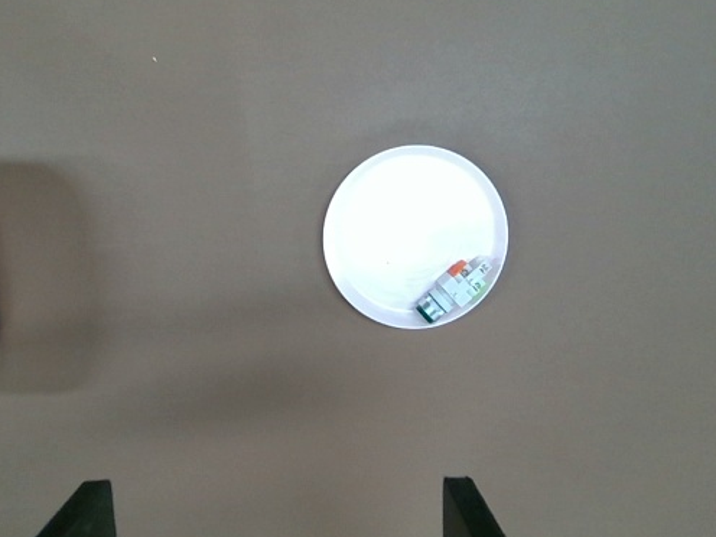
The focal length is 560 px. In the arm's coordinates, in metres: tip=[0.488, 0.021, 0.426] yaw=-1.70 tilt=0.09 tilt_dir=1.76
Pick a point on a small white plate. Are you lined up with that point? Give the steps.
Small white plate: at (416, 210)
Going straight down, the gripper lands at: (336, 282)
Offset right in the picture ≈ 0.080 m
Offset up in the picture ≈ 0.074 m
Picture right, in the arm's axes = (cos(yaw), sin(yaw)) = (cos(-1.70), sin(-1.70)) = (-0.129, -0.992)
Picture up, in the arm's axes = (-sin(yaw), cos(yaw)) = (0.992, -0.129)
Move = offset right * picture right + offset up * picture up = 0.080 * (-0.129, -0.992) + 0.074 * (0.992, -0.129) = (0.063, -0.089) m
Goal = tip + move = (0.488, 0.021) + (0.063, -0.089) = (0.551, -0.068) m
Distance to move = sqrt(0.063^2 + (-0.089)^2) = 0.109 m
Lined up (within 0.02 m)? 0.109 >= 0.02, so no
